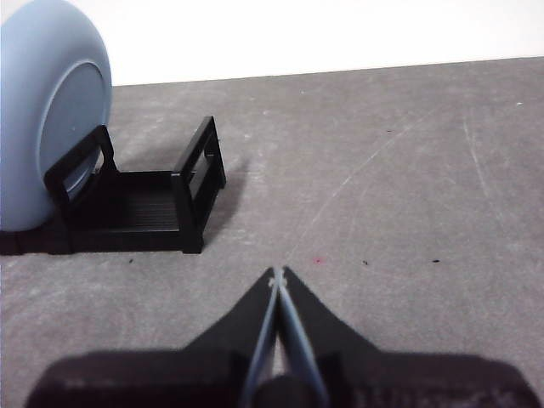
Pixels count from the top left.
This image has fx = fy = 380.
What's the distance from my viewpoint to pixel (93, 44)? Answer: Roughly 12.8 in.
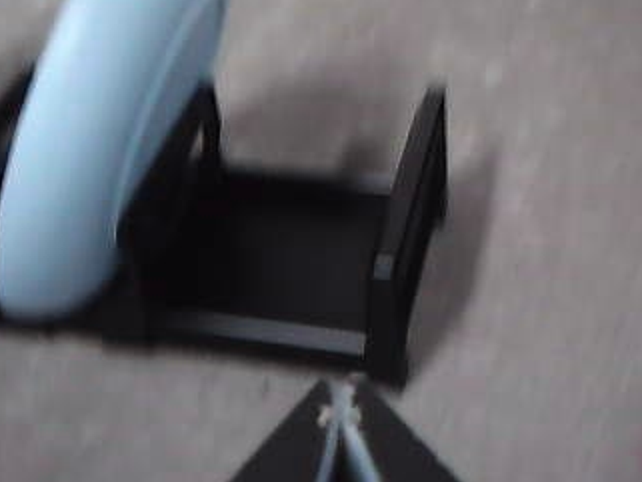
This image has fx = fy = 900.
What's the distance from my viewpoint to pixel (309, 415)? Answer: Roughly 4.5 in.
